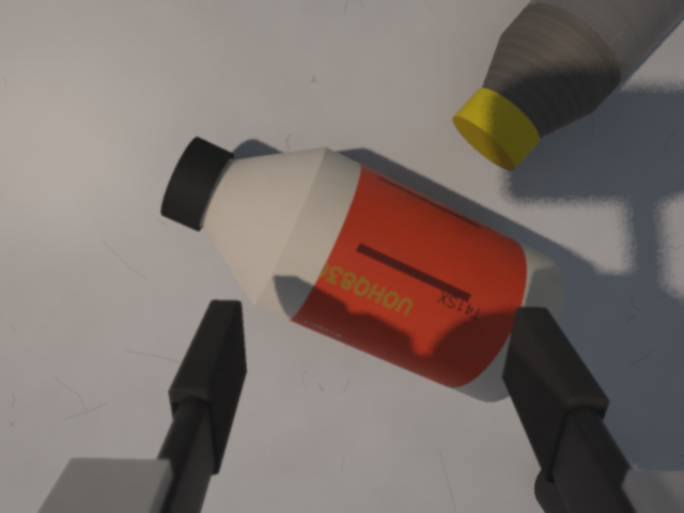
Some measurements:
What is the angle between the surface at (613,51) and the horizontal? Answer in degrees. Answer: 17
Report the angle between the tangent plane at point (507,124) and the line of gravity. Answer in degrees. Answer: 82
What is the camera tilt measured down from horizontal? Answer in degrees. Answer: 77
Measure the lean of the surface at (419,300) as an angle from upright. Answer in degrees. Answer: 88
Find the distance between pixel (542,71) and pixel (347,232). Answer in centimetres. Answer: 8.6
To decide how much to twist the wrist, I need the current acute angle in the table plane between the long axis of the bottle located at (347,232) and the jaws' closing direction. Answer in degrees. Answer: 24
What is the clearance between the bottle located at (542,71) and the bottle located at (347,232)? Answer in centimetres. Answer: 2.3
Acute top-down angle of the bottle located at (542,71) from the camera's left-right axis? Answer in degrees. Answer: 48
